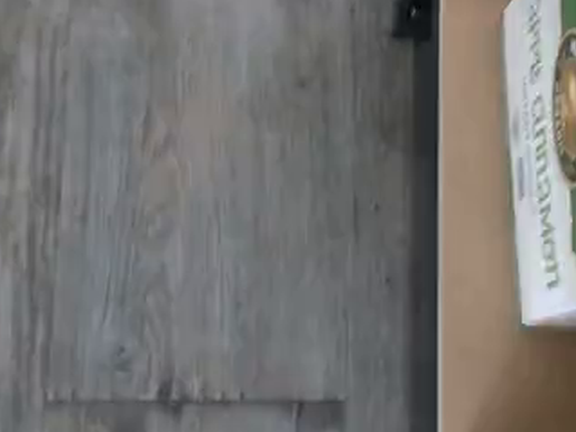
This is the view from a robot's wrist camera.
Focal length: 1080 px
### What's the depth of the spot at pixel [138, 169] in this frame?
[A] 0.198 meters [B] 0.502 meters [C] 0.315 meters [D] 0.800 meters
B

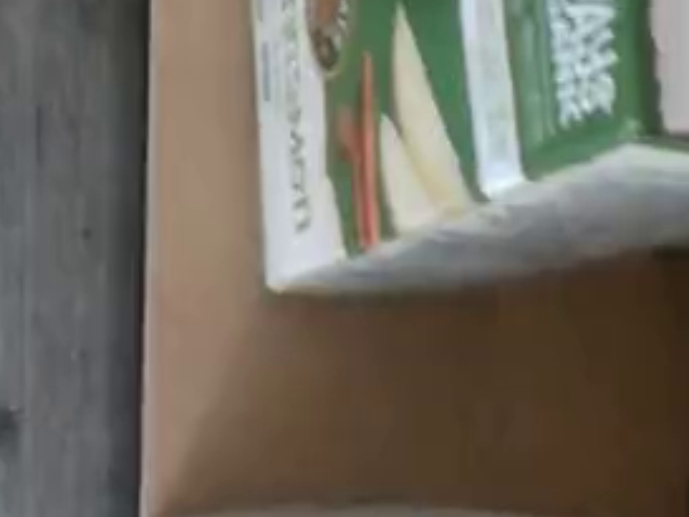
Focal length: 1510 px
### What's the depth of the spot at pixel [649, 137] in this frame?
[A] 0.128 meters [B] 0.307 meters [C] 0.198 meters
C

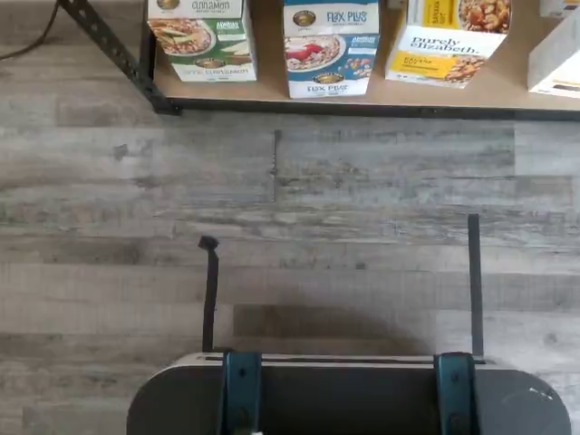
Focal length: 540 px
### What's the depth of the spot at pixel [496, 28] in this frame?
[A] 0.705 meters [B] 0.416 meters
A

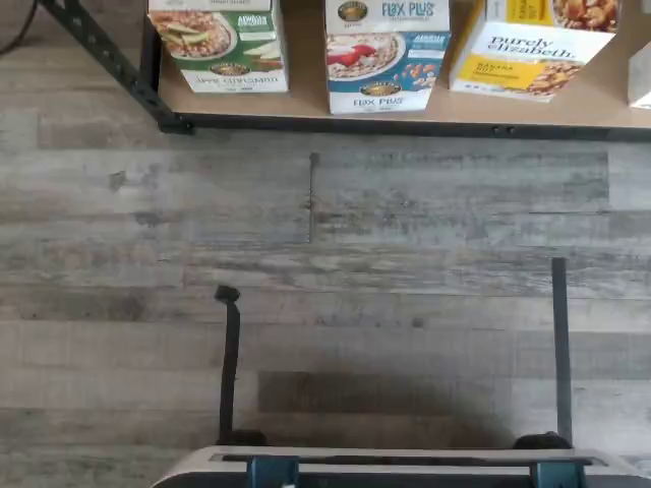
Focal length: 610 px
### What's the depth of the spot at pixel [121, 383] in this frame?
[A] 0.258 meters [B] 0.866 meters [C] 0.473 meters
B

